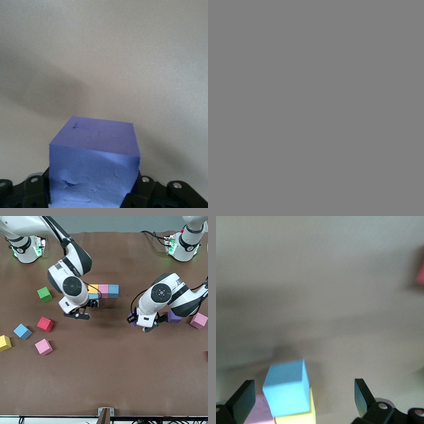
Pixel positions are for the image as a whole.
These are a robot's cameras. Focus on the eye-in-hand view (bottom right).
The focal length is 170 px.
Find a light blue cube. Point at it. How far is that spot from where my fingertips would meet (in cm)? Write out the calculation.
Where the fingertips would meet: at (305, 382), depth: about 16.4 cm
Light blue cube: at (287, 387), depth: about 23.4 cm
Ahead = object depth - fingertip depth = 23.4 - 16.4 = 7.0 cm
Right of the fingertips: about -3.0 cm
Down from the fingertips: about 3.3 cm
Total distance = sqrt(ahead^2 + right^2 + down^2) = sqrt(7.0^2 + (-3.0)^2 + 3.3^2) = 8.3 cm
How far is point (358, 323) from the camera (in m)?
0.283
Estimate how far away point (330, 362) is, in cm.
30.5
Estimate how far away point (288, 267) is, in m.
0.246
